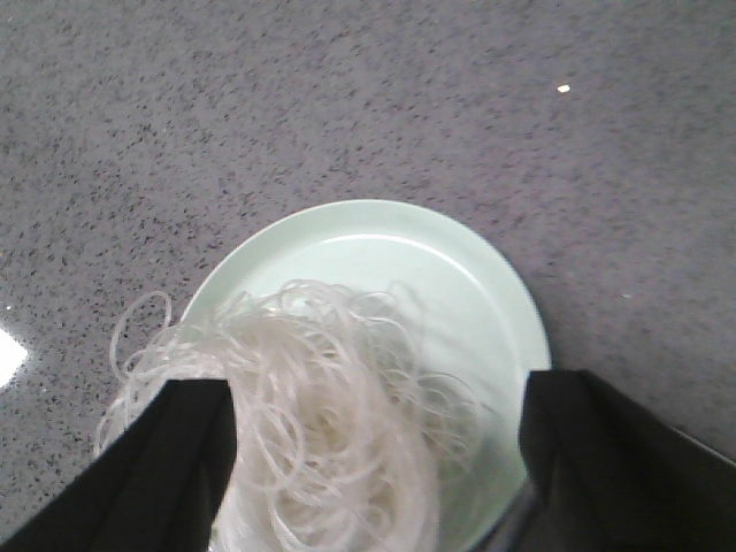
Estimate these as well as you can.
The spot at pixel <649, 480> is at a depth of 3.0 in.
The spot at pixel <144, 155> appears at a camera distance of 13.8 in.
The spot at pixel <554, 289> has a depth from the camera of 11.3 in.
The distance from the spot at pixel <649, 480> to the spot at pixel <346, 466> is 5.8 in.
